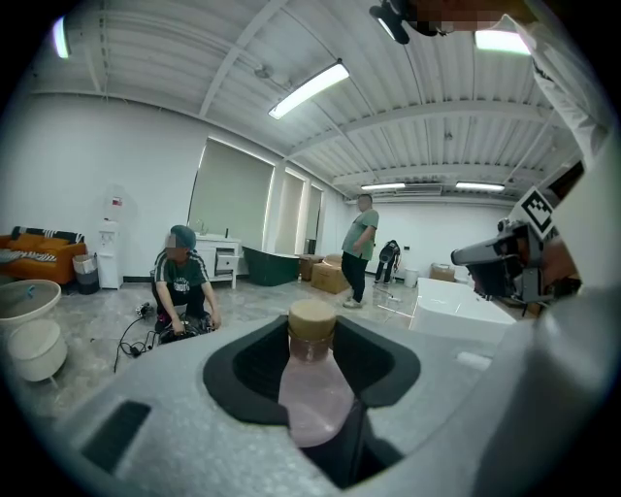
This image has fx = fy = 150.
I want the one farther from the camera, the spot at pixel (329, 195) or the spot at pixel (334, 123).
the spot at pixel (329, 195)
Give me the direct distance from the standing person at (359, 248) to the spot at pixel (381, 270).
2.34 m
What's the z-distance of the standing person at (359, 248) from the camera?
1.88 m
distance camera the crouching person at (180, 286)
0.97 m
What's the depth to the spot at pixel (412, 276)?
3.50 m
